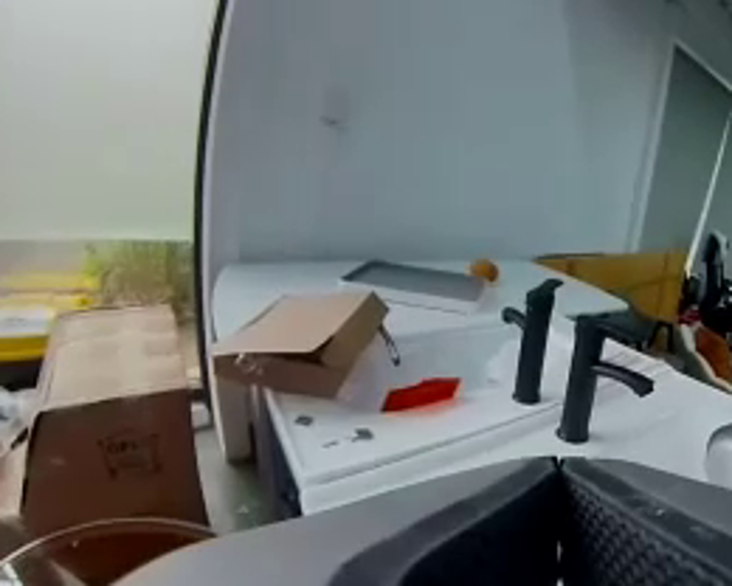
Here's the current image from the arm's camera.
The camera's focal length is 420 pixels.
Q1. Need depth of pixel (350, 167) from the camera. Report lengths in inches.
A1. 59.3in, roughly.

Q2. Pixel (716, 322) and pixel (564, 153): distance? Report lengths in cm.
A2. Best guess: 272.7cm.

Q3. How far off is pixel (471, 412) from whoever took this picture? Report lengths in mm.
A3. Somewhere near 618mm.

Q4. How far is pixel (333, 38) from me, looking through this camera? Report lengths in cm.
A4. 133.3cm or so.

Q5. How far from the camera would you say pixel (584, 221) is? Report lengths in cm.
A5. About 212.7cm.

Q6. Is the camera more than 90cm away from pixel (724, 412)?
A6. no

